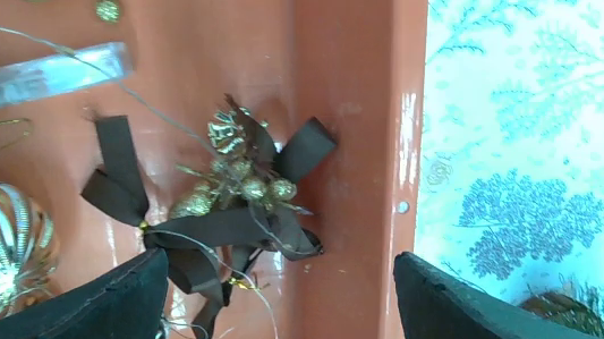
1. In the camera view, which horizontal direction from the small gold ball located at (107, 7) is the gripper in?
right
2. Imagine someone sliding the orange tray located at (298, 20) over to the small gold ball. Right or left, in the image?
left
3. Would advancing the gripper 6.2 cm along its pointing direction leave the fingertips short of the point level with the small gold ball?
yes
